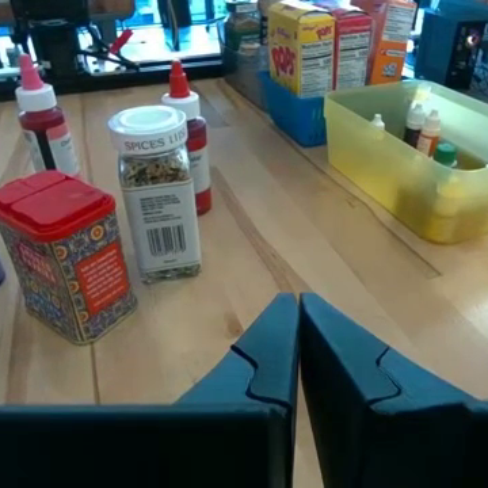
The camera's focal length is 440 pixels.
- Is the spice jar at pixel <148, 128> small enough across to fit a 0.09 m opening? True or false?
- True
